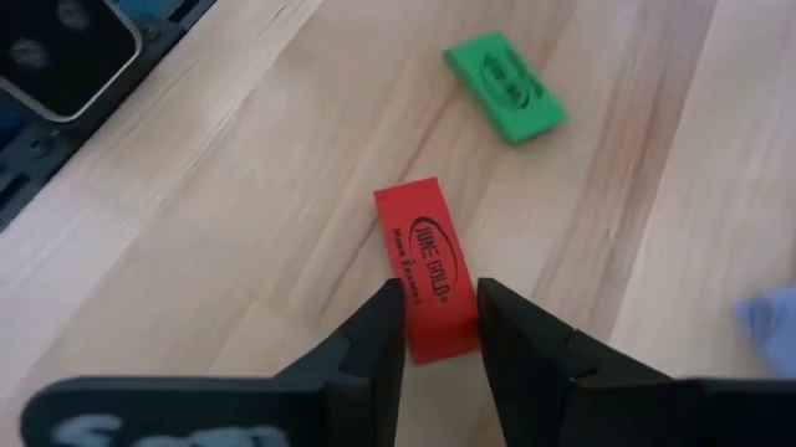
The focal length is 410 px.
the red eraser at <424, 250> measured length	0.05m.
the red eraser at <424, 250> width	0.02m.
the red eraser at <424, 250> camera range	0.11m.
